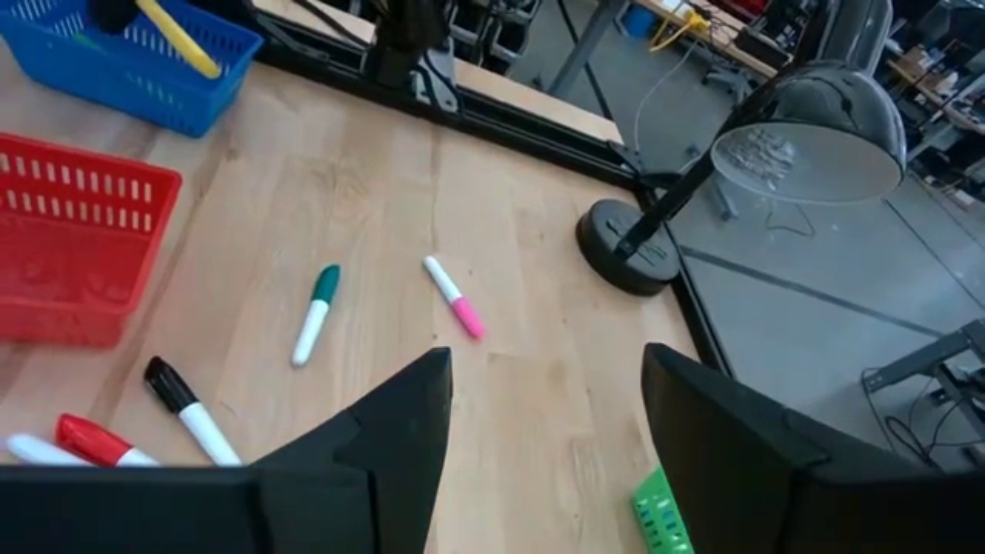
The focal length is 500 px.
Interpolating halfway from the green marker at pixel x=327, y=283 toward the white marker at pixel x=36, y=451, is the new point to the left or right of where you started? left
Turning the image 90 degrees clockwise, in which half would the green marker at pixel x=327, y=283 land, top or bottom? top
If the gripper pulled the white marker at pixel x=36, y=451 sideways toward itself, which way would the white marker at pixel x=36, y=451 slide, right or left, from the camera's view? right
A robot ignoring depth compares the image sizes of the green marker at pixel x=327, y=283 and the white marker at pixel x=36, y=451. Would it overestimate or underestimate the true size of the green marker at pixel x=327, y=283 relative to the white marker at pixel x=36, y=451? underestimate
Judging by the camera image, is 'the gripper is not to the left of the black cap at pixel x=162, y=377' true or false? true
